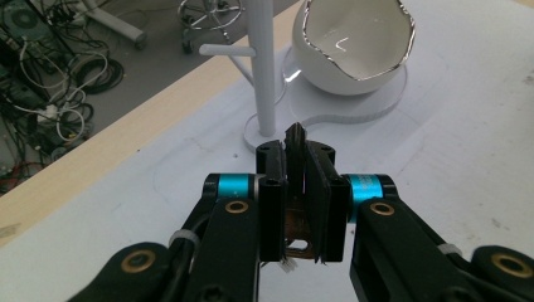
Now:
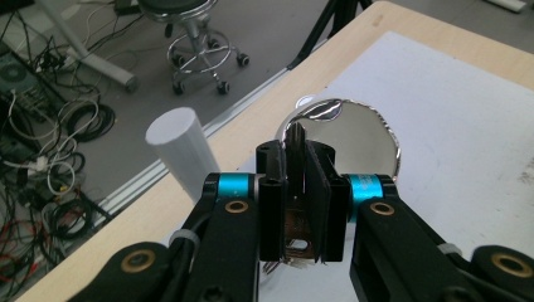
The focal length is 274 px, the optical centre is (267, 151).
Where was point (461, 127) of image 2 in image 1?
[471, 40]
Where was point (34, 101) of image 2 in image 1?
[45, 50]
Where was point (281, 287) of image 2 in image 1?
hidden
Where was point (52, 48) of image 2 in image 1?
[62, 3]
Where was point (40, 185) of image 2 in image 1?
[50, 131]
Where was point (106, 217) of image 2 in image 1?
hidden
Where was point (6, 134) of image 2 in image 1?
[18, 78]
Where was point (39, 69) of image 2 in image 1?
[49, 22]
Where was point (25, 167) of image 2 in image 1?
[36, 113]
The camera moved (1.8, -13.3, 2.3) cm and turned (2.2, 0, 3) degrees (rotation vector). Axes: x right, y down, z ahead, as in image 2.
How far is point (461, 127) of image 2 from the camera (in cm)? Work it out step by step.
Match in image 1: (471, 40)
Lens distortion: small
Without the rotation = (471, 40) rotated by (-2.2, 0, -3) degrees = (462, 42)
Parallax in y = 42 − 127 = -85 px
Pixels from centre = 42 − 151 = -109 px
Depth = (focal length × move down − pixels from centre × move ahead) / parallax = (274 × (-13.3) − (-109) × 2.3) / (-85) = (-3644.2 − (-250.7)) / (-85) = -3393.5 / (-85) = 39.9 cm
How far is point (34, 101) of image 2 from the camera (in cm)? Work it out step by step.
Match in image 1: (45, 50)
Lens distortion: small
Without the rotation = (45, 50) rotated by (-2.2, 0, -3) degrees = (43, 73)
Parallax in y = 73 − 101 = -28 px
Pixels from centre = 73 − 151 = -78 px
Depth = (focal length × move down − pixels from centre × move ahead) / parallax = (274 × (-13.3) − (-78) × 2.3) / (-28) = (-3644.2 − (-179.4)) / (-28) = -3464.8 / (-28) = 123.7 cm
